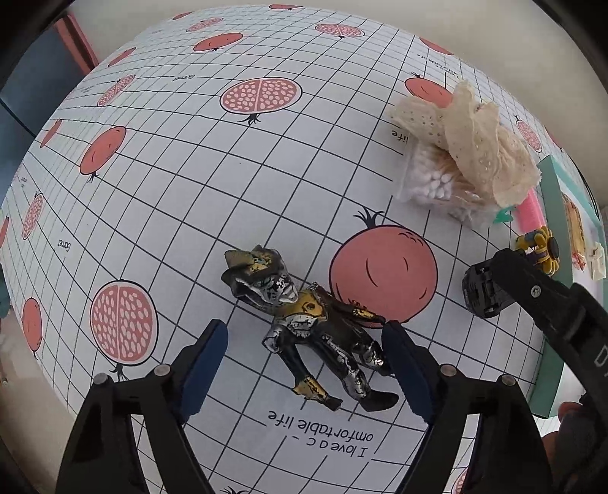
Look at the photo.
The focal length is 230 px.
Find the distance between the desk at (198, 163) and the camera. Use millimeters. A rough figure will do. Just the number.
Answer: 143
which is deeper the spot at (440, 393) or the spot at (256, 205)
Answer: spot at (256, 205)
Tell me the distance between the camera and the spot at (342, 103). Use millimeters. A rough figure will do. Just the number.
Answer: 161
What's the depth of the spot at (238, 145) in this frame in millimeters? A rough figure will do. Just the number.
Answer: 147
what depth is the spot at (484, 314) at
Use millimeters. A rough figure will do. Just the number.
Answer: 120
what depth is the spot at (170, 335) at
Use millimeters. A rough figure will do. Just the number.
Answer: 120
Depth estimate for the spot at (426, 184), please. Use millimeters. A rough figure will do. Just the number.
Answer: 129
